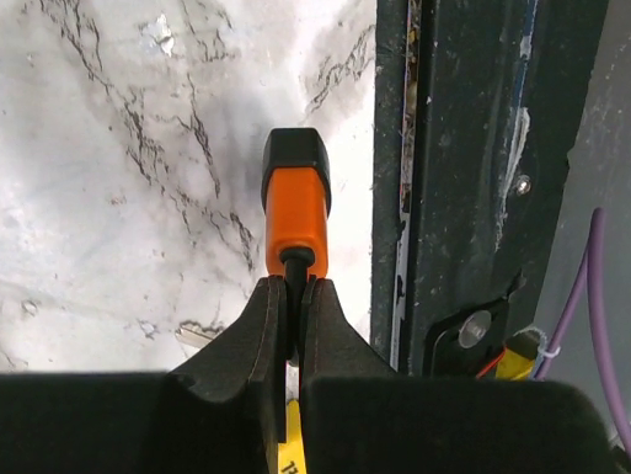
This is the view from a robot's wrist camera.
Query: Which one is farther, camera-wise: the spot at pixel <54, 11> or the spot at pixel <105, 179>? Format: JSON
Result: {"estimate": "spot at pixel <105, 179>"}
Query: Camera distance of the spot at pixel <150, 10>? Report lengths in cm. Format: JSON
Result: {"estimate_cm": 14.9}
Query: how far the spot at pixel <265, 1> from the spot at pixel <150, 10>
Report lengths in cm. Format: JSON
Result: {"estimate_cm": 3.9}
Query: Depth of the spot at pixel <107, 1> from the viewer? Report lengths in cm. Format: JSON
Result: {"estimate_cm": 14.2}
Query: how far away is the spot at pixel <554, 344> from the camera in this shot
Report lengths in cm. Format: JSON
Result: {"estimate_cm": 40.6}
